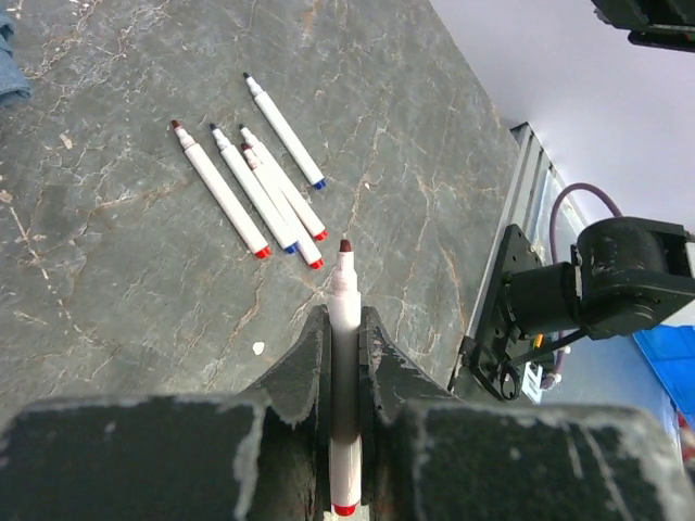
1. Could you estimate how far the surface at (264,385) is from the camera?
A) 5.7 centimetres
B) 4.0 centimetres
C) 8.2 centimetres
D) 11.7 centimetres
C)
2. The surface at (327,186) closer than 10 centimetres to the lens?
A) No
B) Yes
A)
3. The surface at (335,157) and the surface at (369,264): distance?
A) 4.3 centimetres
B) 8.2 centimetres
B)
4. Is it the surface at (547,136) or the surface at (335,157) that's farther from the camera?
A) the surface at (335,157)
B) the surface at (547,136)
B)
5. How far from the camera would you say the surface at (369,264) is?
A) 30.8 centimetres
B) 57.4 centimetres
A)
